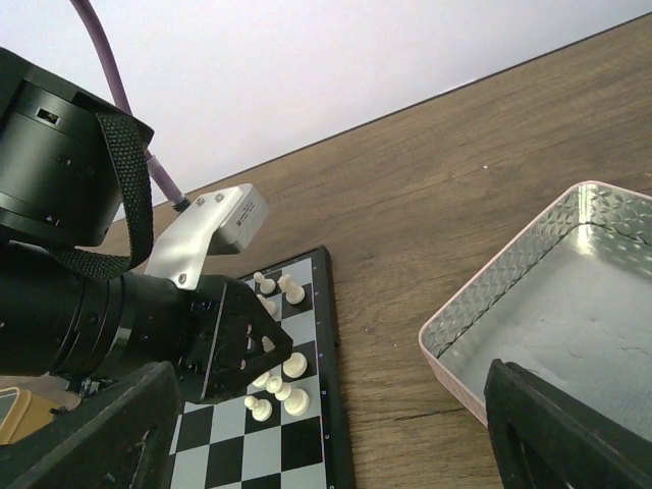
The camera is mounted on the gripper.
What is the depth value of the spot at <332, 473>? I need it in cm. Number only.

25.5

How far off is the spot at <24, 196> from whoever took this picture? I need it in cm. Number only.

14.3

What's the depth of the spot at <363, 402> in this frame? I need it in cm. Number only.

29.5

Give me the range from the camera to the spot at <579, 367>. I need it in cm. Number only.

24.7

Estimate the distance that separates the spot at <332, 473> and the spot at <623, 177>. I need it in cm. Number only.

32.4

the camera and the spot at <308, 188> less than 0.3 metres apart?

No

